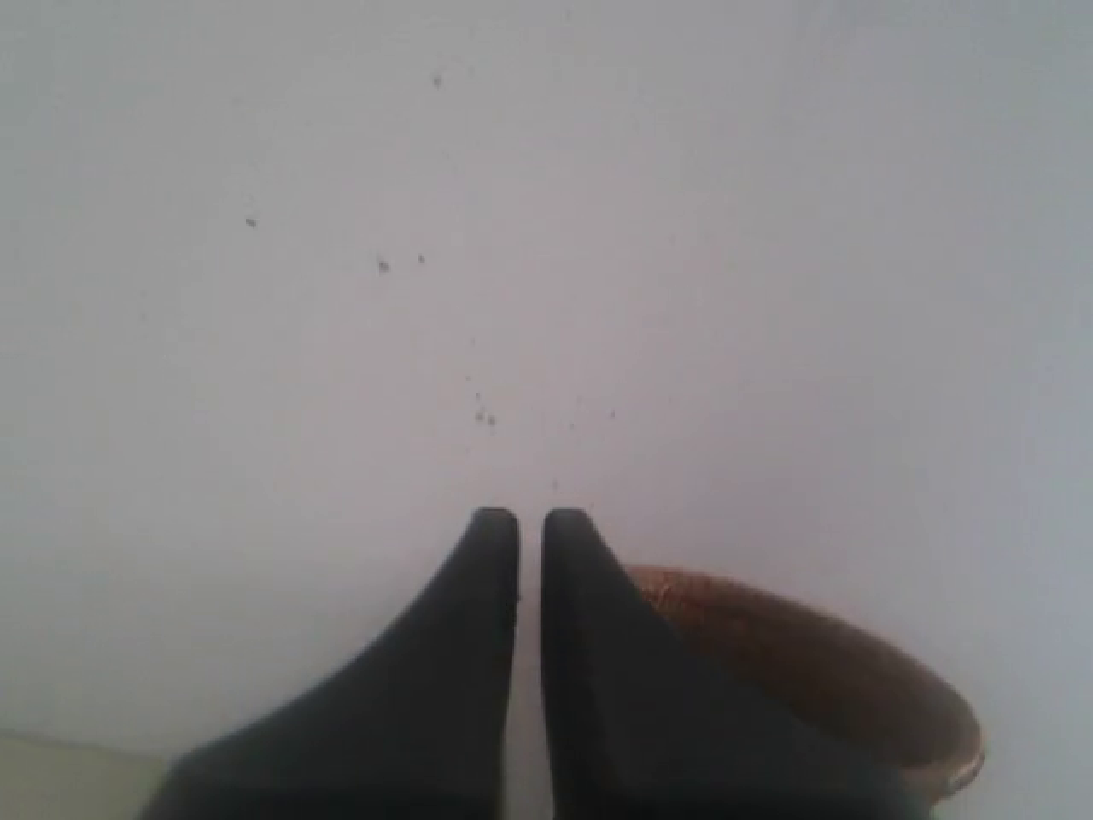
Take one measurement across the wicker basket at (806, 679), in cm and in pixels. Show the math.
True span: about 23.9 cm
Edges: (674, 568), (978, 768)
Span in pixels = sqrt((978 - 674)^2 + (768 - 568)^2) = 364 px
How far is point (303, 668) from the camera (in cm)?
63.5
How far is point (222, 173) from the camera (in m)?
0.585
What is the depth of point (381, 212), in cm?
59.3
